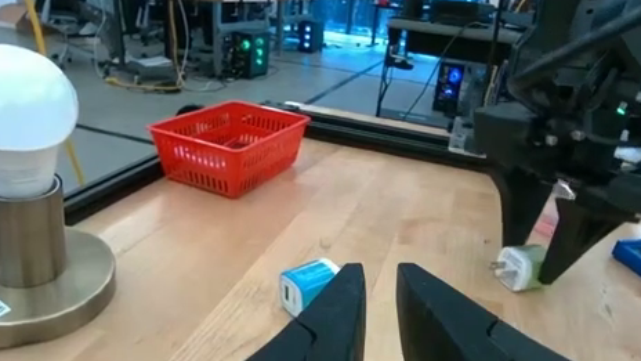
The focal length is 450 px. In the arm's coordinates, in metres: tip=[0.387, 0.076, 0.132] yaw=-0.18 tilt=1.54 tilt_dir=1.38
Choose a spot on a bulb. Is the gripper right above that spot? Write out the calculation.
Bulb: at (7, 96)
Spot straight below the gripper: below the picture
Error right in the picture ≈ -0.166 m
Error up in the picture ≈ 0.117 m
Picture right, in the arm's axes = (cos(yaw), sin(yaw)) = (cos(-0.18), sin(-0.18)) = (0.984, -0.179)
Picture up, in the arm's axes = (-sin(yaw), cos(yaw)) = (0.179, 0.984)
Move = error right × picture right + error up × picture up = -0.166 × (0.984, -0.179) + 0.117 × (0.179, 0.984) = (-0.142, 0.145) m
New position = tip + move = (0.387, 0.076) + (-0.142, 0.145) = (0.245, 0.221) m
Length of the move = √((-0.142)² + 0.145²) = 0.203 m
Lined up (within 0.02 m)? 0.203 ≥ 0.02, so no
